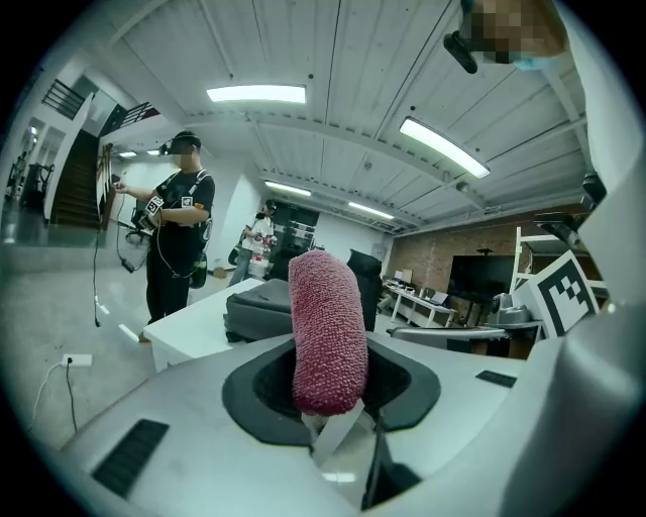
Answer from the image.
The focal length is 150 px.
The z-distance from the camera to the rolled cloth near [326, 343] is 63 millimeters.
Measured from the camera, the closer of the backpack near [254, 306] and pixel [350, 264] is the backpack near [254, 306].
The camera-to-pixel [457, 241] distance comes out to 2706 millimeters.
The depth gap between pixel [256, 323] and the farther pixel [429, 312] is 2494 millimeters.
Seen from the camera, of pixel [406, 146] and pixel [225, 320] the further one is pixel [406, 146].
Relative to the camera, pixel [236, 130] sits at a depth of 2061 millimeters.
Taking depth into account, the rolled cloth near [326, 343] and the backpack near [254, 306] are 386 millimeters apart.
